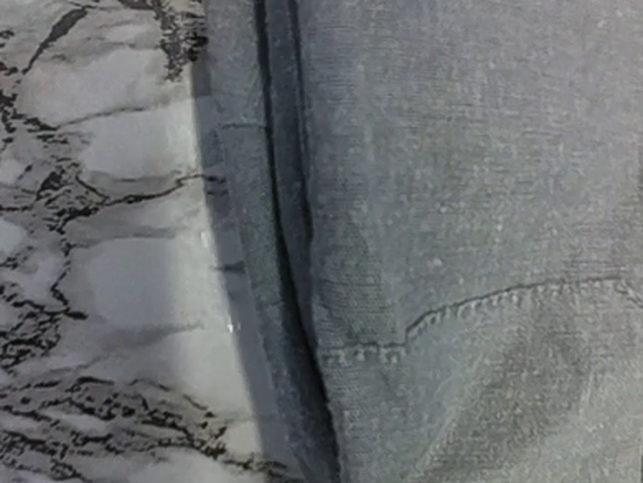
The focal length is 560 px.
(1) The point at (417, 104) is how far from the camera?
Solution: 96mm.
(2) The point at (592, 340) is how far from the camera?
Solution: 109mm.
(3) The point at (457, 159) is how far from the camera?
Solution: 99mm.
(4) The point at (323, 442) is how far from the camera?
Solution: 100mm.
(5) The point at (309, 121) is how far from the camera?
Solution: 91mm.
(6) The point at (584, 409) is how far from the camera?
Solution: 110mm.
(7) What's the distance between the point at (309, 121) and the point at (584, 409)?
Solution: 85mm.
